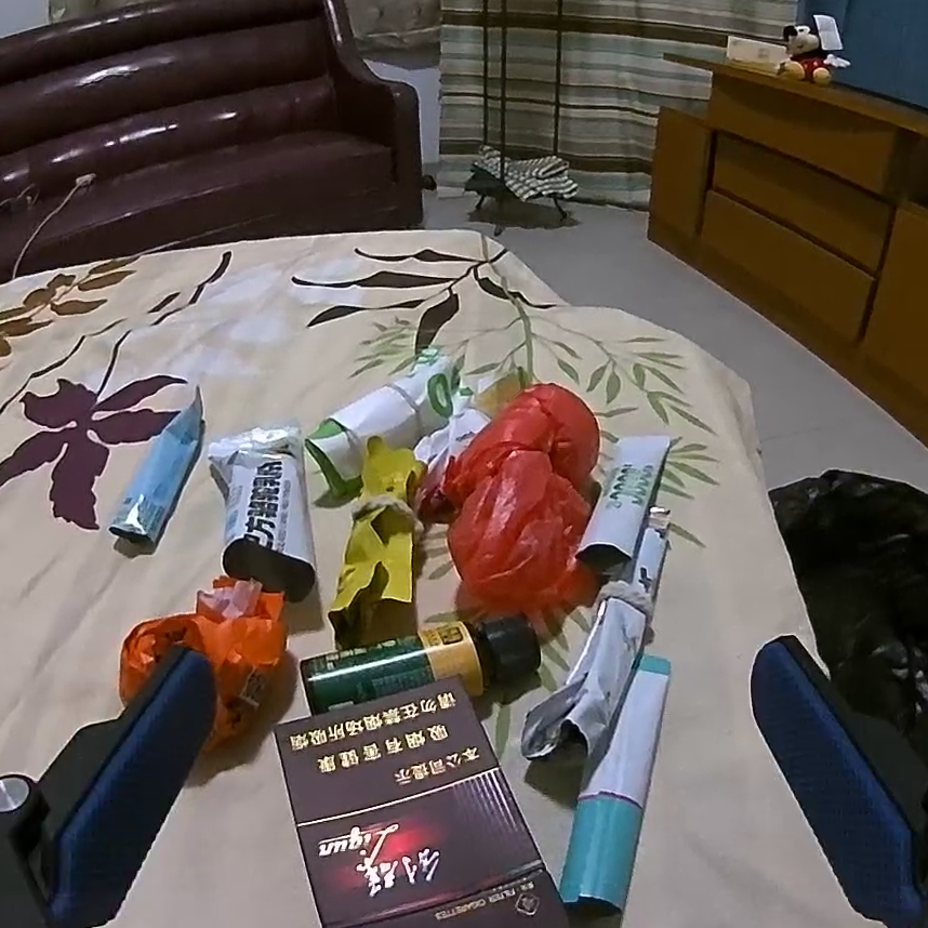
Q: Which vertical rule-of-thirds line is the orange bag located at [234, 622] nearer to: left or right?
A: Left.
Q: Which thirds line could the orange bag located at [234, 622] reach without crossing the centre of the frame: left or right?
A: Left.
